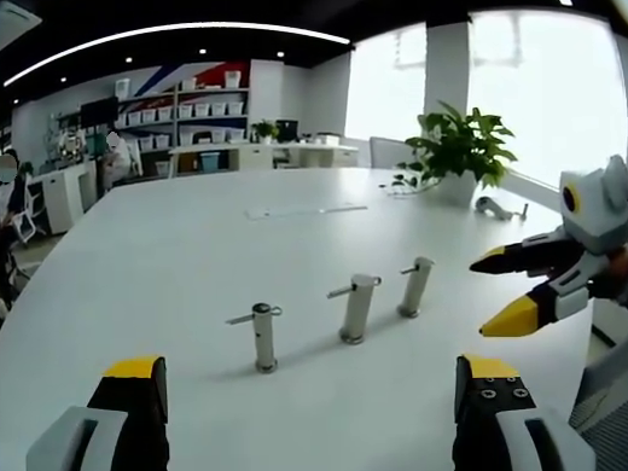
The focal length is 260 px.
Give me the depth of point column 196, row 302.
~0.250 m
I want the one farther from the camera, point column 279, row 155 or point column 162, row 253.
point column 279, row 155
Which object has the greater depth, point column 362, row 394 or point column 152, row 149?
point column 152, row 149
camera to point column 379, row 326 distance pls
~0.240 m
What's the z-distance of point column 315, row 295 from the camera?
~0.284 m
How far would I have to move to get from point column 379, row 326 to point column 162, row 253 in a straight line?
~0.322 m
